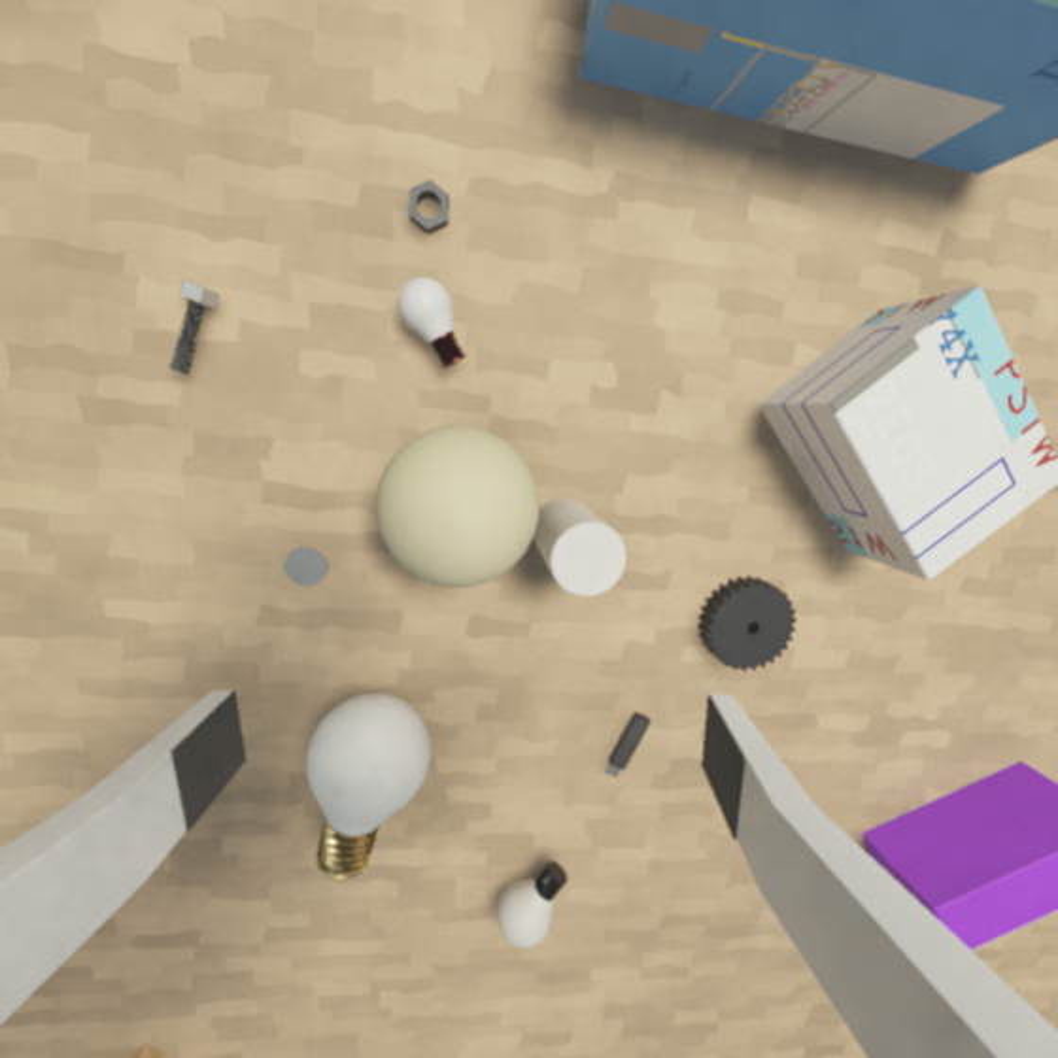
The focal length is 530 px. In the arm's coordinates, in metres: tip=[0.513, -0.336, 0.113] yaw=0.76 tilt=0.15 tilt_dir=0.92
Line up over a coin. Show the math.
Coin: pixel (307, 565)
Where the gripper would land: (465, 581)
Gap right in the image ~ -0.074 m
Gap up in the image ~ -0.007 m, after correcting for the viewing angle (in raw pixels, the point is above the landing spot)
Image right, in the arm's axes = (cos(yaw), sin(yaw)) = (cos(0.76), sin(0.76)) = (0.725, 0.689)
Image up, in the arm's axes = (-sin(yaw), cos(yaw)) = (-0.689, 0.725)
Move = gap right * image right + gap up * image up = -0.074 * (0.725, 0.689) + (-0.007) * (-0.689, 0.725) = (-0.049, -0.056) m
Target = tip + move = (0.513, -0.336) + (-0.049, -0.056) = (0.464, -0.392) m
Length of the move = sqrt((-0.049)**2 + (-0.056)**2) = 0.074 m
Lined up to begin with (within 0.02 m)? 0.074 >= 0.02, so no
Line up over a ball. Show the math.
Ball: pixel (458, 507)
Where the gripper would land: (465, 581)
Gap right in the image ~ -0.002 m
Gap up in the image ~ 0.031 m
Image right, in the arm's axes = (cos(yaw), sin(yaw)) = (cos(0.76), sin(0.76)) = (0.725, 0.689)
Image up, in the arm's axes = (-sin(yaw), cos(yaw)) = (-0.689, 0.725)
Move = gap right * image right + gap up * image up = -0.002 * (0.725, 0.689) + 0.031 * (-0.689, 0.725) = (-0.023, 0.021) m
Target = tip + move = (0.513, -0.336) + (-0.023, 0.021) = (0.490, -0.315) m
Length of the move = sqrt((-0.023)**2 + 0.021**2) = 0.031 m
Lined up to begin with (within 0.02 m)? 0.031 >= 0.02, so no
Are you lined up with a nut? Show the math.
Nut: pixel (433, 193)
Where the gripper would land: (465, 581)
Gap right in the image ~ -0.009 m
Gap up in the image ~ 0.150 m
Image right, in the arm's axes = (cos(yaw), sin(yaw)) = (cos(0.76), sin(0.76)) = (0.725, 0.689)
Image up, in the arm's axes = (-sin(yaw), cos(yaw)) = (-0.689, 0.725)
Move = gap right * image right + gap up * image up = -0.009 * (0.725, 0.689) + 0.150 * (-0.689, 0.725) = (-0.110, 0.103) m
Target = tip + move = (0.513, -0.336) + (-0.110, 0.103) = (0.403, -0.233) m
Length of the move = sqrt((-0.110)**2 + 0.103**2) = 0.151 m
Lined up (within 0.02 m)? 0.151 >= 0.02, so no
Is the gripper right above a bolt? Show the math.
Bolt: pixel (191, 324)
Where the gripper would land: (465, 581)
Gap right in the image ~ -0.107 m
Gap up in the image ~ 0.098 m
Image right, in the arm's axes = (cos(yaw), sin(yaw)) = (cos(0.76), sin(0.76)) = (0.725, 0.689)
Image up, in the arm's axes = (-sin(yaw), cos(yaw)) = (-0.689, 0.725)
Move = gap right * image right + gap up * image up = -0.107 * (0.725, 0.689) + 0.098 * (-0.689, 0.725) = (-0.145, -0.003) m
Target = tip + move = (0.513, -0.336) + (-0.145, -0.003) = (0.368, -0.339) m
Length of the move = sqrt((-0.145)**2 + (-0.003)**2) = 0.145 m
Lined up (within 0.02 m)? 0.145 >= 0.02, so no
